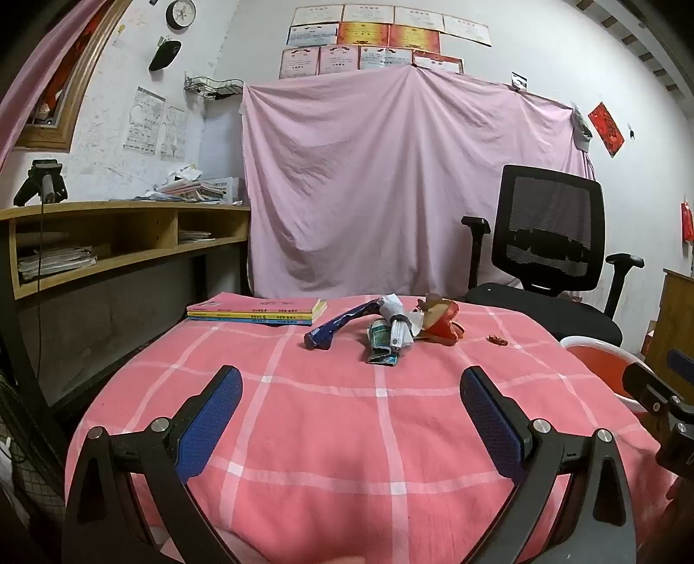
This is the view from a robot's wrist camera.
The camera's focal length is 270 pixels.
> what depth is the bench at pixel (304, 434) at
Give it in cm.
I'd say 17.3 centimetres.
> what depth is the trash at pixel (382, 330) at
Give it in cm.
I'd say 30.3 centimetres.
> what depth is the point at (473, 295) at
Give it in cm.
I'd say 66.7 centimetres.
